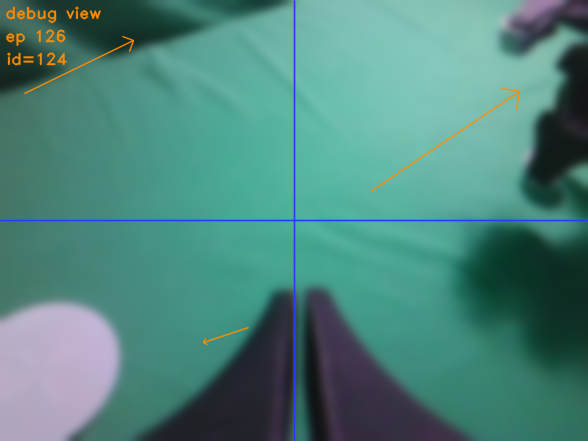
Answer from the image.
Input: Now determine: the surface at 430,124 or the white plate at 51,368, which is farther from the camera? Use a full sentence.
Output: Checking the surface at 430,124 against the white plate at 51,368, the farther from the camera turns out to be the surface at 430,124.
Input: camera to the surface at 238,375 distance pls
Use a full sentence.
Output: The surface at 238,375 has a depth from the camera of 7.7 cm.
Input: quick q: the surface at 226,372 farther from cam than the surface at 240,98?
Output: No.
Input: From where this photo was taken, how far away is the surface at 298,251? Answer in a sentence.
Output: The distance from the camera to the surface at 298,251 comes out to 42.8 cm.
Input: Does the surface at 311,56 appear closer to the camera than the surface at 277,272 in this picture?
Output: No.
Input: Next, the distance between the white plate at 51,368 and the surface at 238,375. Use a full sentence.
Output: From the white plate at 51,368 to the surface at 238,375 it is 34.8 cm.
